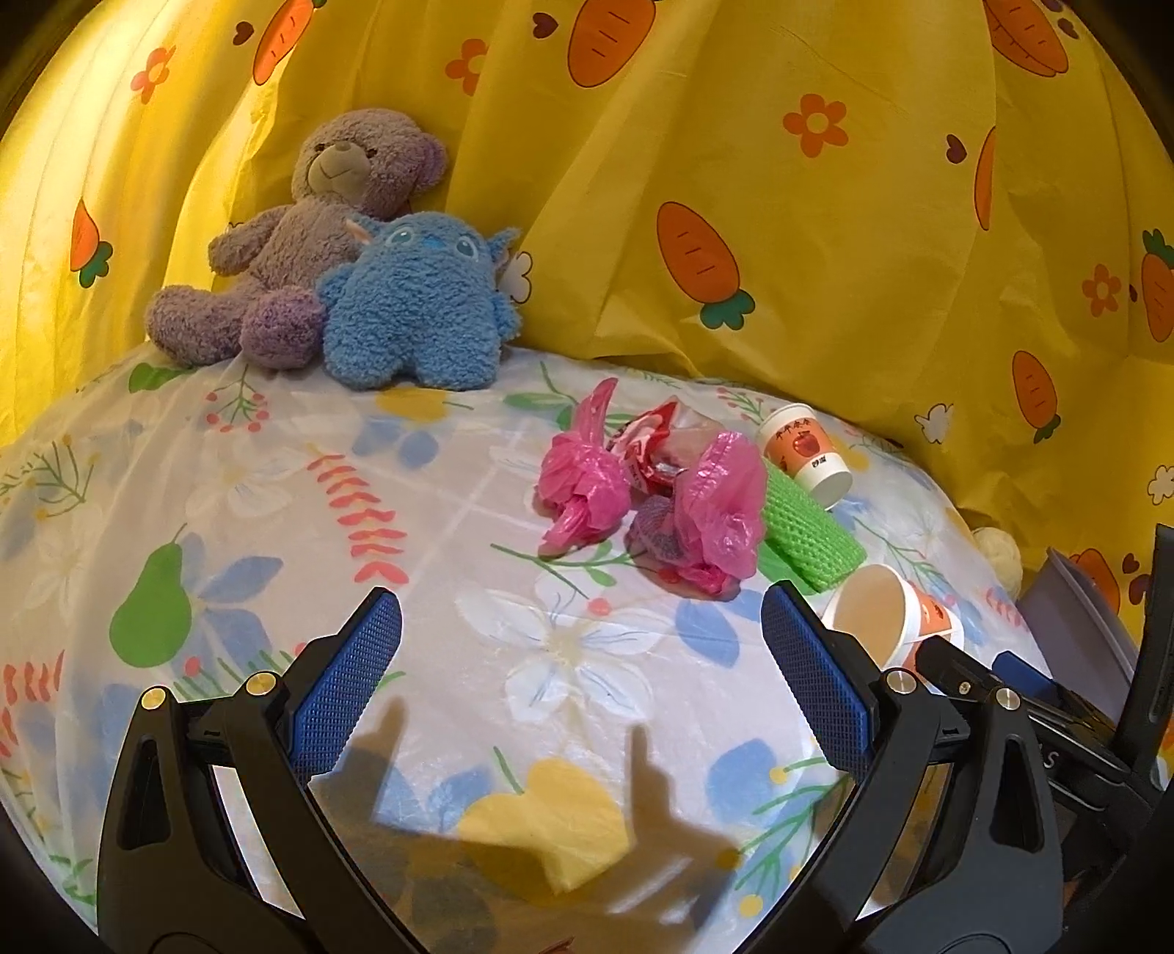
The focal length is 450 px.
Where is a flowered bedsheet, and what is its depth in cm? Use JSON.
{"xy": [585, 717], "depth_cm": 17.3}
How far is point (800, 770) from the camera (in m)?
0.16
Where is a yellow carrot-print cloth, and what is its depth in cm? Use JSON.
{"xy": [907, 216], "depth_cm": 30.7}
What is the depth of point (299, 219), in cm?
37.7
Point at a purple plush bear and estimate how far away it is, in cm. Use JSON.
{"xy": [368, 160], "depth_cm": 37.2}
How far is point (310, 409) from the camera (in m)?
0.31
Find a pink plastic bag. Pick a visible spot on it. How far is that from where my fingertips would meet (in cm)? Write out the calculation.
Where the fingertips would meet: pixel (580, 584), depth ≈ 13.1 cm
Pink plastic bag: pixel (585, 488), depth ≈ 25.1 cm
Ahead = object depth - fingertip depth = 25.1 - 13.1 = 12.0 cm
Right of the fingertips ≈ 0.3 cm
Down from the fingertips ≈ -2.3 cm
Total distance = √(ahead² + right² + down²) = √(12.0² + 0.3² + (-2.3)²) = 12.2 cm
